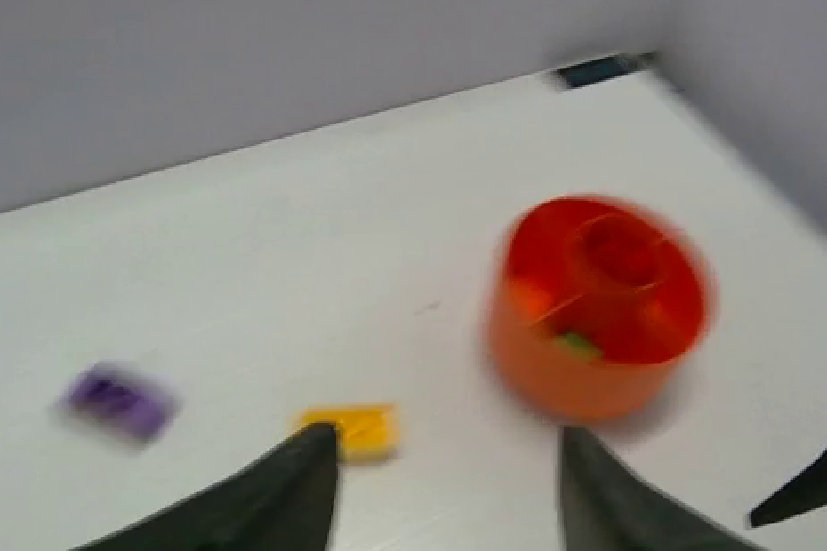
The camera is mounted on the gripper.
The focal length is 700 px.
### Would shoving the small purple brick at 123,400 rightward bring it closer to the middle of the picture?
Yes.

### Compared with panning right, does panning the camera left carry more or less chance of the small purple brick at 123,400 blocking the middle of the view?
More.

